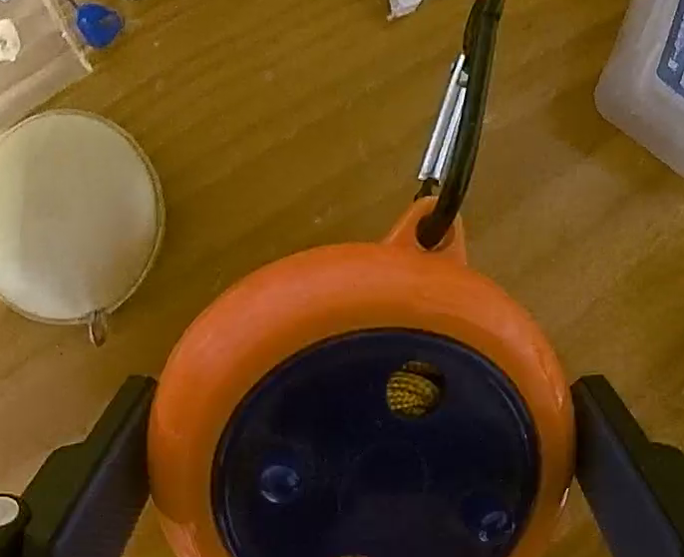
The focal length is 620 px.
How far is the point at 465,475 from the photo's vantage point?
0.096 meters

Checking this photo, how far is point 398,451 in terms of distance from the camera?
0.095 meters

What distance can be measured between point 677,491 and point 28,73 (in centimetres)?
15.8

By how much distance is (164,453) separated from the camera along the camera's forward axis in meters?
0.094

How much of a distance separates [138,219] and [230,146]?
34 mm

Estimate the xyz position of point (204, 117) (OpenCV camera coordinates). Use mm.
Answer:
(-37, -43, 160)

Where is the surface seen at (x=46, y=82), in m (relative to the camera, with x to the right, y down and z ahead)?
(-0.076, -0.048, 0.138)

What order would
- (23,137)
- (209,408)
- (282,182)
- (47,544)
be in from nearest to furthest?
(47,544) → (209,408) → (23,137) → (282,182)

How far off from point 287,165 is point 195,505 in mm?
98

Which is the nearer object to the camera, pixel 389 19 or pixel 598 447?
pixel 598 447

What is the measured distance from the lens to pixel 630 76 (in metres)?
0.153

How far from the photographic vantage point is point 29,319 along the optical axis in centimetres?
15.3

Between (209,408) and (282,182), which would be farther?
(282,182)

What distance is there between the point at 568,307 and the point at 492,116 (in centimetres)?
6.2

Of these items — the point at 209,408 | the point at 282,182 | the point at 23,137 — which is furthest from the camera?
the point at 282,182

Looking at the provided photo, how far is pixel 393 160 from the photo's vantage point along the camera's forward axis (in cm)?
16.8

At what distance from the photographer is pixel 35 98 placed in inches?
5.51

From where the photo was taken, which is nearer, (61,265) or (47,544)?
(47,544)

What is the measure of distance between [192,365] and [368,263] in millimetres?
32

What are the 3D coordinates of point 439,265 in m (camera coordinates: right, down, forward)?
(0.015, -0.002, 0.096)

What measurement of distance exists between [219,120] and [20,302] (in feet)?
0.235

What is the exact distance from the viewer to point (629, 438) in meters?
0.088

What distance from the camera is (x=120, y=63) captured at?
155 mm
